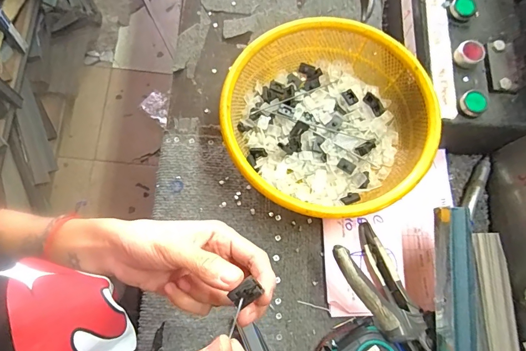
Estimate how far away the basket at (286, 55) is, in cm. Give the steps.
Opposite edges: (218, 119), (442, 119)
Physical span: about 26.3 cm
Span in pixels = 442 - 218 = 224 px
Focal length: about 370 px
Distance = focal length * physical span / span in pixels = 370 * 26.3 / 224 = 43.4 cm
